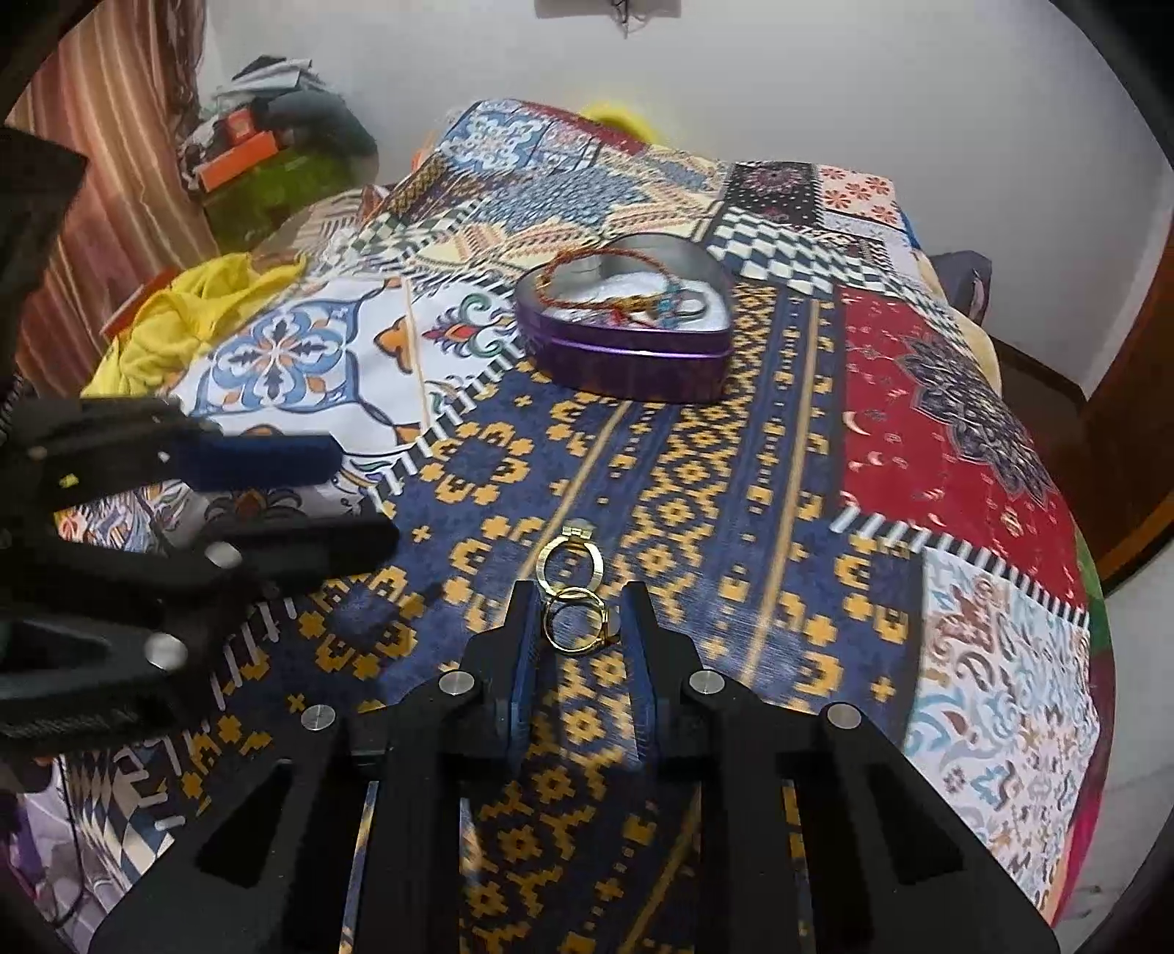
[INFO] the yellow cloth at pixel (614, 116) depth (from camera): 39.4 inches
